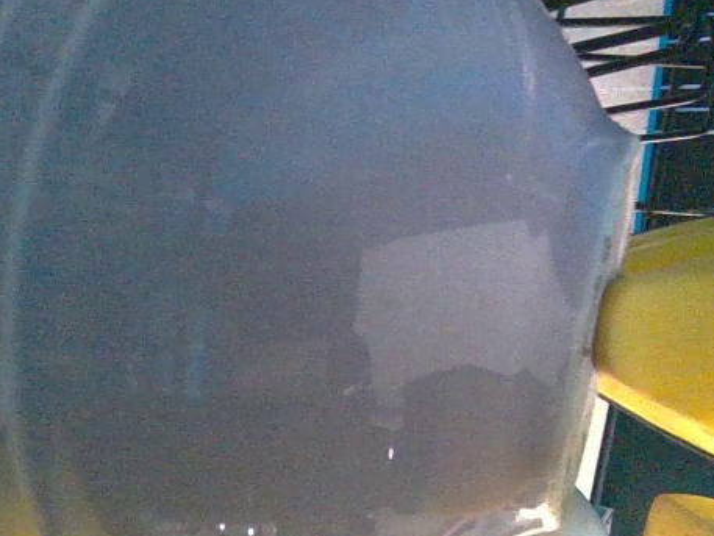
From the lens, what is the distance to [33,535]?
6.9cm

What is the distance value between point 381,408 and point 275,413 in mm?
12

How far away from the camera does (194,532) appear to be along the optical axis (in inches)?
2.69

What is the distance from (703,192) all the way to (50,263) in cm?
58.1

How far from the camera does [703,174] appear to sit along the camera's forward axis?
531 millimetres

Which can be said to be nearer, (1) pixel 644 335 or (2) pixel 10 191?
(2) pixel 10 191

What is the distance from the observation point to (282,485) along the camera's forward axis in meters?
0.07

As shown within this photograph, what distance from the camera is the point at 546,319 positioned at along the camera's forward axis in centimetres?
8.1

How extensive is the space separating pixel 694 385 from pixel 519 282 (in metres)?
0.04

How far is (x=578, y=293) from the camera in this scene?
0.09m

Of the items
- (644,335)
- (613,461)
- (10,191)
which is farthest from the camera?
(613,461)

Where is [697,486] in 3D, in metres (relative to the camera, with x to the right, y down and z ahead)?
(0.311, 0.200, 0.549)

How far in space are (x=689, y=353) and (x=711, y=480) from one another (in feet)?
1.81

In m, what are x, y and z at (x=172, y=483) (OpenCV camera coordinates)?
(-0.021, 0.024, 0.066)

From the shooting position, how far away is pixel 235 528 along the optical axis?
0.225 ft

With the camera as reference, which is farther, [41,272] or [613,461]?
[613,461]

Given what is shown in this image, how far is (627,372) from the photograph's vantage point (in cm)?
9.8

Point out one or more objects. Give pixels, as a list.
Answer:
- lilac bowl (261, 263)
